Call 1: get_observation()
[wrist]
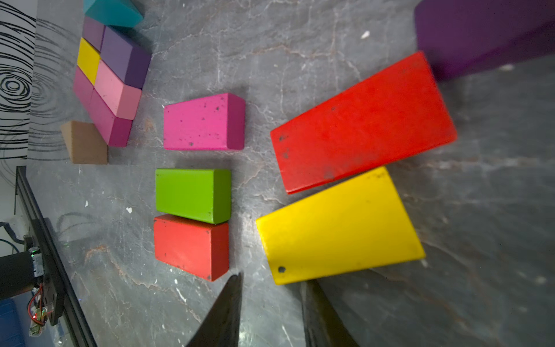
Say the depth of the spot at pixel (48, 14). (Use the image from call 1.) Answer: 33.5 cm
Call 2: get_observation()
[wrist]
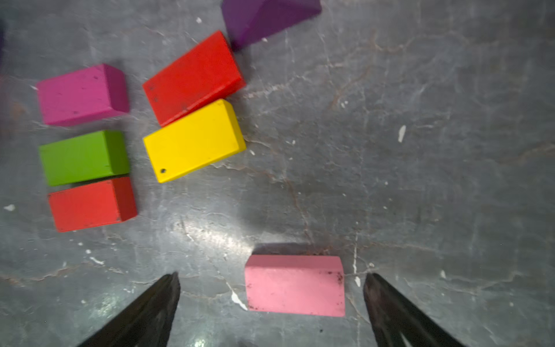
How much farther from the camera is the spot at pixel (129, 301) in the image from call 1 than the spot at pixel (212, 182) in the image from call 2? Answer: 5.8 cm
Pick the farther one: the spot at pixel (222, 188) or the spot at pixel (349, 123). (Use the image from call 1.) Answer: the spot at pixel (222, 188)
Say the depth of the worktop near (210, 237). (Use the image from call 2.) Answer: 14.1 cm
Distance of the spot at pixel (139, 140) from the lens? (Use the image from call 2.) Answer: 14.2 cm
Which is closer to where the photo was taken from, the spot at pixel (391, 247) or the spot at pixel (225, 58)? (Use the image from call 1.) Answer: the spot at pixel (391, 247)
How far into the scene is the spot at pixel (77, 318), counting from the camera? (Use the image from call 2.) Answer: 17.3 cm
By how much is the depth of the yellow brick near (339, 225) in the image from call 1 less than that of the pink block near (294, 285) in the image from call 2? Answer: 4.4 cm
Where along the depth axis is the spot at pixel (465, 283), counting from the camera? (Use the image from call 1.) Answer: 6.7 cm
